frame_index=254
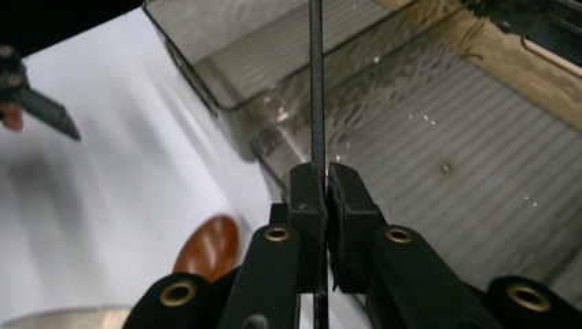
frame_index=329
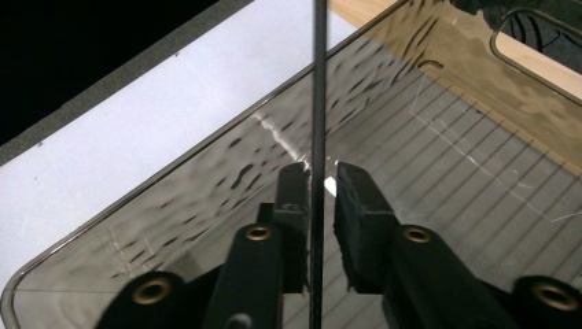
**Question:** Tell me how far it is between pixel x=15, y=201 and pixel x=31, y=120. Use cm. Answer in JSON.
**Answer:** {"result_cm": 96.8}

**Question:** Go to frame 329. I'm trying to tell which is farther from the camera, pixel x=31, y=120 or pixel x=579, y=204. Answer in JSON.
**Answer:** {"result": "pixel x=31, y=120"}

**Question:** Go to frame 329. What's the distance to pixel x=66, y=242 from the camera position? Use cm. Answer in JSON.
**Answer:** {"result_cm": 11.1}

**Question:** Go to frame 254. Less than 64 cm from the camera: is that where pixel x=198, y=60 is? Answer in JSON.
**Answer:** {"result": true}

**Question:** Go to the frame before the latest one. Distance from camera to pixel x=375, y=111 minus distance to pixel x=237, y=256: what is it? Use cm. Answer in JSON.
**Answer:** {"result_cm": 4.9}

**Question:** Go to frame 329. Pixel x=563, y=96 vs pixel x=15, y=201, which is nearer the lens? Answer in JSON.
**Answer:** {"result": "pixel x=563, y=96"}

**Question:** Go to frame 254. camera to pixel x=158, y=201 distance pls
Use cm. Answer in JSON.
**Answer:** {"result_cm": 25.4}

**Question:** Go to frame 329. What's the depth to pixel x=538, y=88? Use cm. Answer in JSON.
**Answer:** {"result_cm": 17.4}

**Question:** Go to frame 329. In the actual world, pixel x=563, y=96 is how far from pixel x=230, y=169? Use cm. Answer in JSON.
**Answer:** {"result_cm": 18.9}

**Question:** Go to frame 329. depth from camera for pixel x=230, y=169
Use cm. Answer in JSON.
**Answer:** {"result_cm": 15.3}

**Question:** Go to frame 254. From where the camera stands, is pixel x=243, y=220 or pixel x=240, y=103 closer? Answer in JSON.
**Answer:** {"result": "pixel x=240, y=103"}

